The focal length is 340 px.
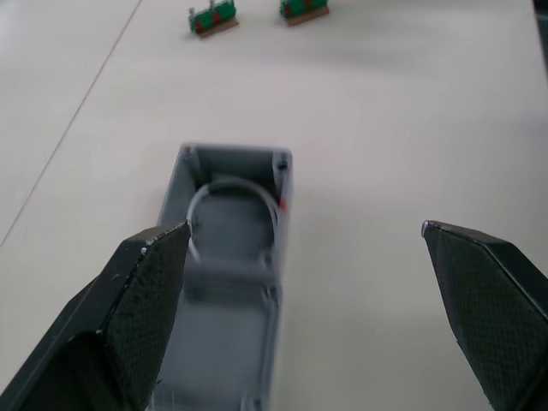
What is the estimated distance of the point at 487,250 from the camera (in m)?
0.07

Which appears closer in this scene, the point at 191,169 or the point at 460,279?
the point at 460,279

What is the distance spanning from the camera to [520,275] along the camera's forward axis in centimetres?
6.5

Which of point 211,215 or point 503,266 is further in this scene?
point 211,215

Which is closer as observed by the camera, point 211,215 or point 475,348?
point 475,348

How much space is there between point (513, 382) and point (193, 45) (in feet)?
1.16

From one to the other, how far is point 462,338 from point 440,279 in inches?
0.67

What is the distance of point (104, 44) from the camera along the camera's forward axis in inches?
13.66

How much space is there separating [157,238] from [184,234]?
0.057ft

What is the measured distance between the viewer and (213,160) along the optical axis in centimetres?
22.1

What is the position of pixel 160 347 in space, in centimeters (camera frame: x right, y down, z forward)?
(-2.6, 3.3, 7.6)

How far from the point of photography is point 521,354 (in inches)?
2.41

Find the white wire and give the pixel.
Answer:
(232, 189)

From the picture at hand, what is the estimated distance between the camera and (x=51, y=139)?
296 mm

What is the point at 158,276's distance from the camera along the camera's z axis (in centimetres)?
7.6

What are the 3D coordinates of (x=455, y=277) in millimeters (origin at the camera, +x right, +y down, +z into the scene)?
(46, 19, 85)

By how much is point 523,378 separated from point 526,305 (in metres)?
0.01

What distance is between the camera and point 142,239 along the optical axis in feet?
0.25
